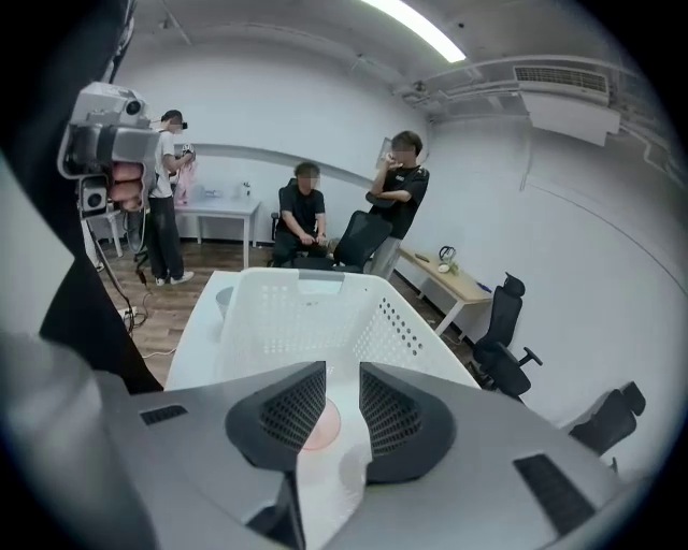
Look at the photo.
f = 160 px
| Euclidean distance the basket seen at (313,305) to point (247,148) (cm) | 261.4 |
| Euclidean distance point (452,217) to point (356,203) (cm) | 155.1 |
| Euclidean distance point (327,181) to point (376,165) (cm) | 87.0 |
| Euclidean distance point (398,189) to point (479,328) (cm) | 191.5 |
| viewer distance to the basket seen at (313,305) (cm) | 28.6 |
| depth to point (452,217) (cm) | 203.4 |
